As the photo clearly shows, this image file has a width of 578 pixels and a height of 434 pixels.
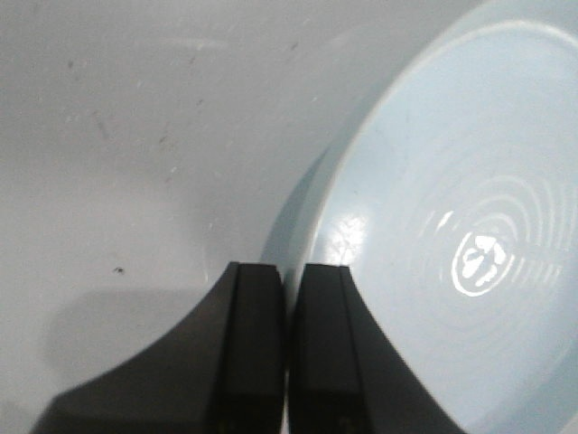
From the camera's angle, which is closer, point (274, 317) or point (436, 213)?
point (274, 317)

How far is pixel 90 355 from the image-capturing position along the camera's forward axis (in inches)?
7.08

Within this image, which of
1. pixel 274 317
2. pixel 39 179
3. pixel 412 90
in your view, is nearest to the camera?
pixel 274 317

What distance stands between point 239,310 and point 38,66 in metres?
0.11

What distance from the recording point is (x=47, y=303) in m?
0.17

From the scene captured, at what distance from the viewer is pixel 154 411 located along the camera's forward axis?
2.41 inches

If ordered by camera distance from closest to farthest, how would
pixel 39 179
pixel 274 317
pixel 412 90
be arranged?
pixel 274 317, pixel 412 90, pixel 39 179

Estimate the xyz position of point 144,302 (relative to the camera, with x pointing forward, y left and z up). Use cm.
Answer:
(17.9, 5.8, -4.2)

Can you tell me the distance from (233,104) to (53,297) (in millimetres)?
101

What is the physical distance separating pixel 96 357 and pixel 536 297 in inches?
7.20

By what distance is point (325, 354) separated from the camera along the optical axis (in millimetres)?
81

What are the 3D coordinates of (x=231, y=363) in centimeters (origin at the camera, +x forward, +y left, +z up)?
(7.8, 1.0, -2.9)

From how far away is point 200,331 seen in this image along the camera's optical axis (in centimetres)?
8.3

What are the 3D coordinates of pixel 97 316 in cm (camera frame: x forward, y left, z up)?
(17.7, 7.6, -4.7)

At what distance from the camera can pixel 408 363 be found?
168mm

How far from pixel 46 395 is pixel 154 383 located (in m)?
0.15

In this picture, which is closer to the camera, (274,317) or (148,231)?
(274,317)

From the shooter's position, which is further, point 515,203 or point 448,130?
point 515,203

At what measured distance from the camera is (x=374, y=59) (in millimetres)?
167

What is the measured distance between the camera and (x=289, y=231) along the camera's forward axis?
0.594ft

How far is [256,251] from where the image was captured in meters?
0.18

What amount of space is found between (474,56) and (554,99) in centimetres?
4.0

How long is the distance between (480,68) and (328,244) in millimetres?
74
